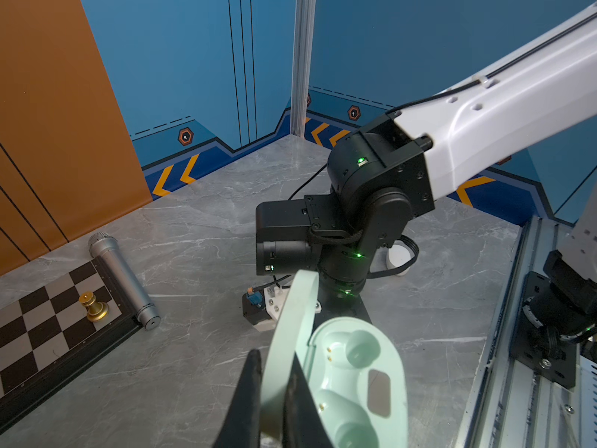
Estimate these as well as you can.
Given the spot at pixel (253,202) and the spot at pixel (223,401), the farther one from the lens is the spot at pixel (253,202).
In this image, the depth of the spot at pixel (67,300) is roughly 37 centimeters.
From where the picture was taken, the spot at pixel (558,266) is about 39 centimeters away.
Along the camera's viewing axis, the spot at pixel (180,71) is 56 centimeters out.
